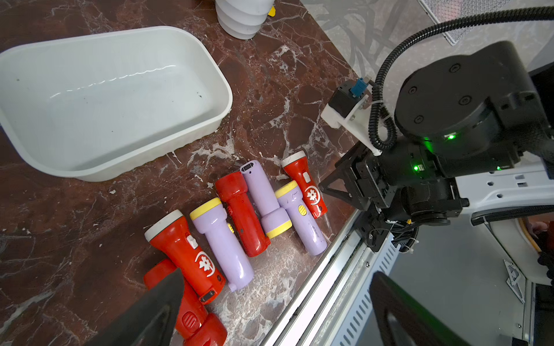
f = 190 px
If the end effector should aim straight at the shallow white plastic tub at (x=106, y=100), what in-plane move is needed? (Unit: inches) Answer: 10.1 in to the left / 1.8 in up
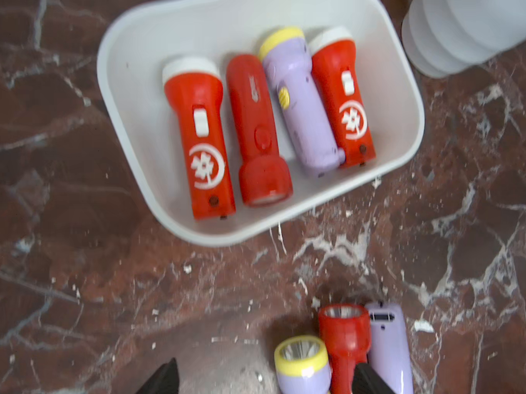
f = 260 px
If the end effector should aim straight at the white emblem at (x=203, y=166), what in-plane move is needed? (Unit: inches) Answer: 1.9 in to the left / 1.5 in up
